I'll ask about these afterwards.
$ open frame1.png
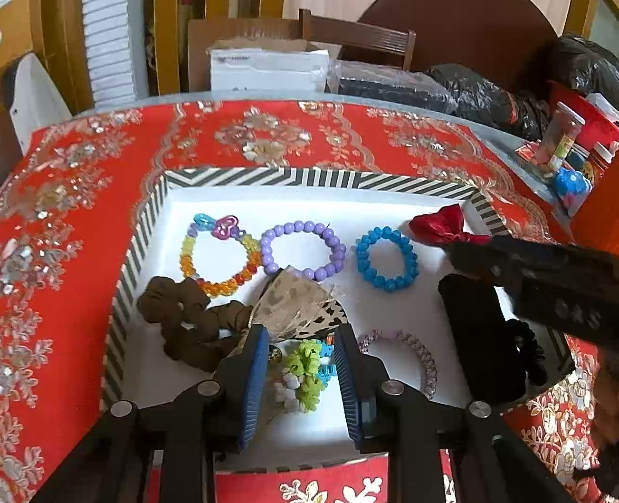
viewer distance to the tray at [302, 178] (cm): 25.9
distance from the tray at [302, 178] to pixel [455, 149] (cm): 33.8
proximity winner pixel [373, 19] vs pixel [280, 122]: pixel [280, 122]
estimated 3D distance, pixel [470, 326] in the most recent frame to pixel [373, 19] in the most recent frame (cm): 110.2
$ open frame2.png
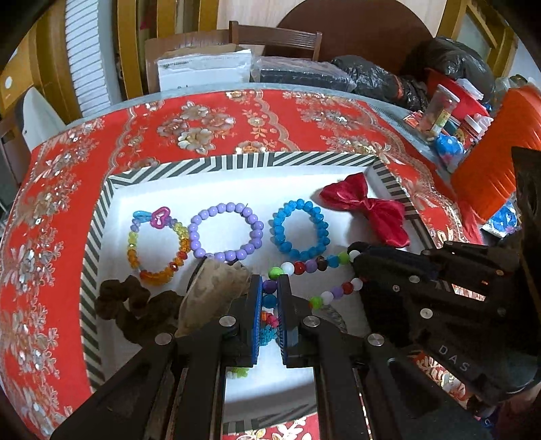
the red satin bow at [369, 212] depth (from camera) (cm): 20.3
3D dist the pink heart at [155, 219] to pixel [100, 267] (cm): 7.2
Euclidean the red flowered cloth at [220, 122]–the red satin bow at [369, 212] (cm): 25.9
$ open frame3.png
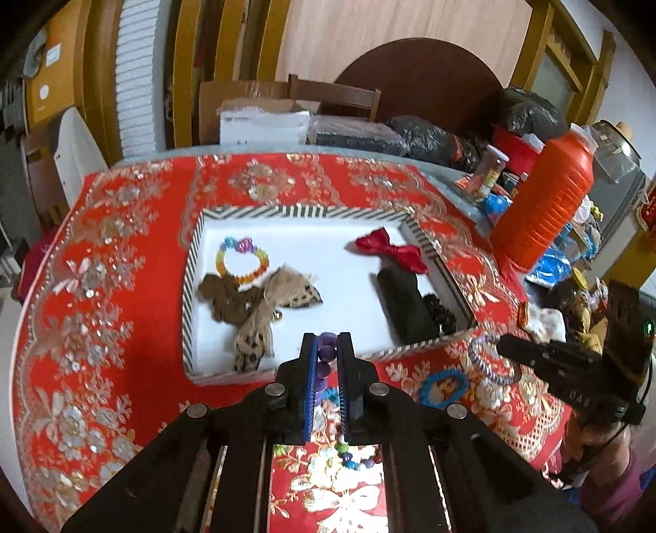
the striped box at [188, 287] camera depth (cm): 23.5
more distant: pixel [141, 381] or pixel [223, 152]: pixel [223, 152]
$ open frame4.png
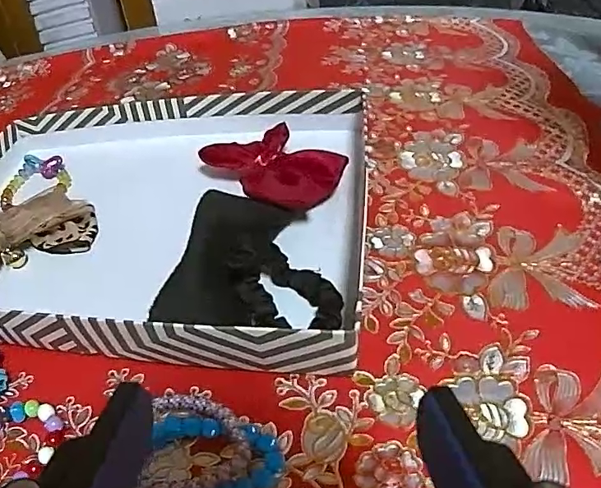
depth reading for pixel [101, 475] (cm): 7.8
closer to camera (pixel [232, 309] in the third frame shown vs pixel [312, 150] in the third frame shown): pixel [232, 309] in the third frame shown
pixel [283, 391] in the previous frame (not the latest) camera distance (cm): 7.7
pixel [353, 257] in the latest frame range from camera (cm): 28.9
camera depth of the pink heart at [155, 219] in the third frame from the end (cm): 17.8
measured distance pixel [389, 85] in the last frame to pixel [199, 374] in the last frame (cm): 32.9
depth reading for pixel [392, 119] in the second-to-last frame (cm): 80.4
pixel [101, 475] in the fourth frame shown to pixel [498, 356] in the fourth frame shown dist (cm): 20.6
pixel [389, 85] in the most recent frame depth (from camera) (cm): 45.4
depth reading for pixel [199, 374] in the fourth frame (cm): 24.4
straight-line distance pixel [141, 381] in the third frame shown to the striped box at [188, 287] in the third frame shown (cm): 11.3
